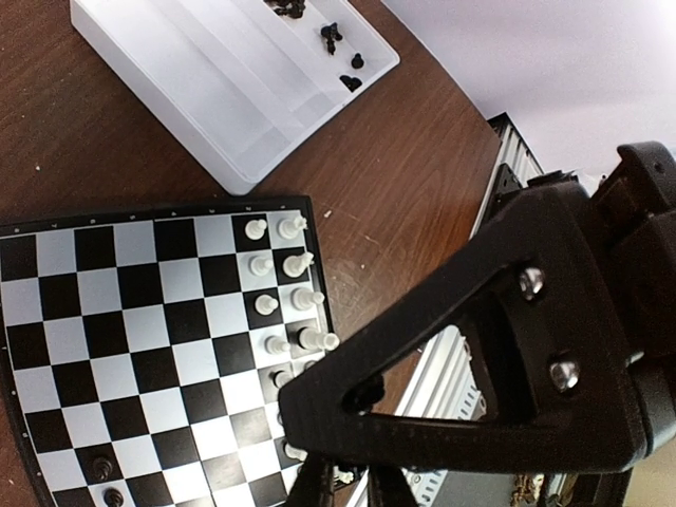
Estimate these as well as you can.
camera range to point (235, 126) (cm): 30.3
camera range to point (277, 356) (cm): 28.3
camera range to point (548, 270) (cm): 6.5
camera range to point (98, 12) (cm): 23.0
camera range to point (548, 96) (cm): 49.8
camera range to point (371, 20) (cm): 44.0
